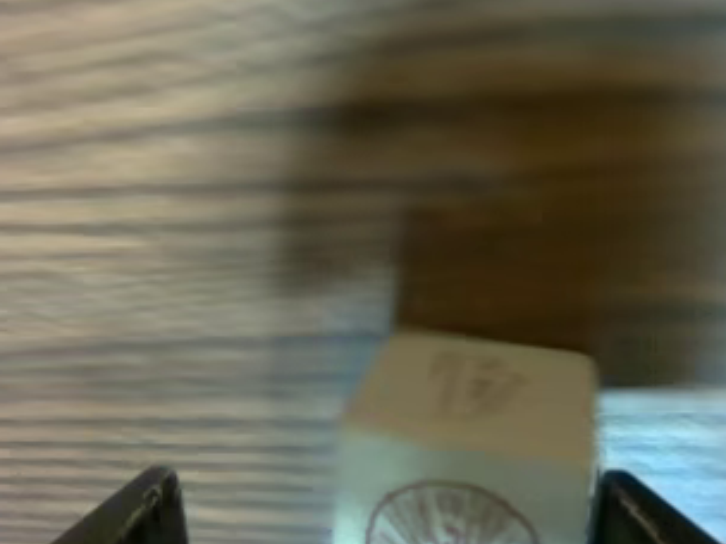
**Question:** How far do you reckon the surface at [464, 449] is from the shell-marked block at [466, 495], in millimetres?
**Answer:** Around 5 millimetres

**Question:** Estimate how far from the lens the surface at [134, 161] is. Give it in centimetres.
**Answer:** Around 12.1 centimetres

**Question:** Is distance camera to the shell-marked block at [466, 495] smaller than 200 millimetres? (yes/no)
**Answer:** Yes

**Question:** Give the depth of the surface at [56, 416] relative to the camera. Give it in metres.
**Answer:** Around 0.141 metres

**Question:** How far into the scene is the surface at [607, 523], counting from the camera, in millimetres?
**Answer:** Around 88 millimetres

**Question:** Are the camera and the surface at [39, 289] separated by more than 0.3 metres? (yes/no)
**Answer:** No

